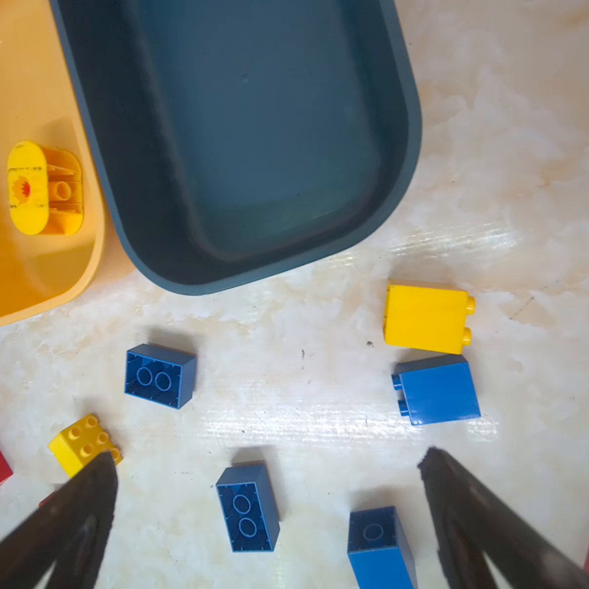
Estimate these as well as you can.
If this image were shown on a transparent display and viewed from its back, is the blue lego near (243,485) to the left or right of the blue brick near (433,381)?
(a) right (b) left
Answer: (a) right
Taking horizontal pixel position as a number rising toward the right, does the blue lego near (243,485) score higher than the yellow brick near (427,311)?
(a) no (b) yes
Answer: (a) no
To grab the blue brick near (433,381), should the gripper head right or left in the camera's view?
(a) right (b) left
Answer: (a) right
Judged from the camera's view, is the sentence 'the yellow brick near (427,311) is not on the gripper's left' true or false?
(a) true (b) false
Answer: (a) true
